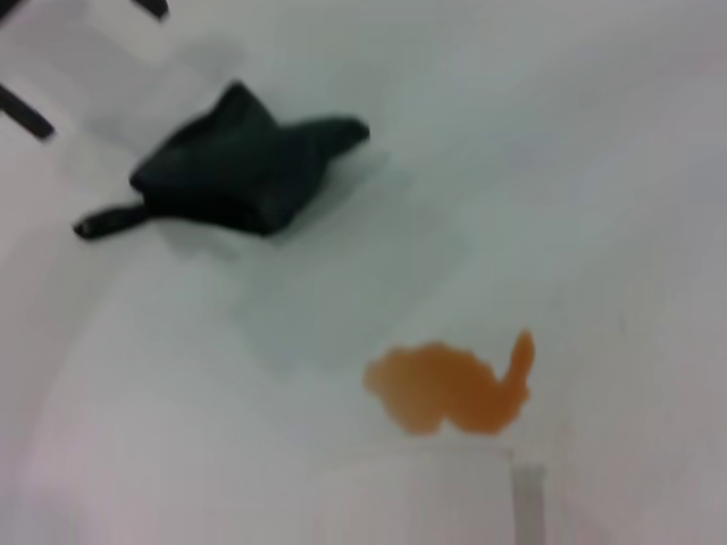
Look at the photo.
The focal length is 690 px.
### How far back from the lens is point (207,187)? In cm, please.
That's 36.8 cm.

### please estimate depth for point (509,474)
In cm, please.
Approximately 26.9 cm.

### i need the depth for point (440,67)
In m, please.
Somewhere near 0.415 m.

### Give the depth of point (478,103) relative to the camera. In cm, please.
About 39.2 cm from the camera.

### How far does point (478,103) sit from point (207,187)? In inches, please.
It comes to 6.2 in.

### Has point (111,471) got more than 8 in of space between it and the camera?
yes

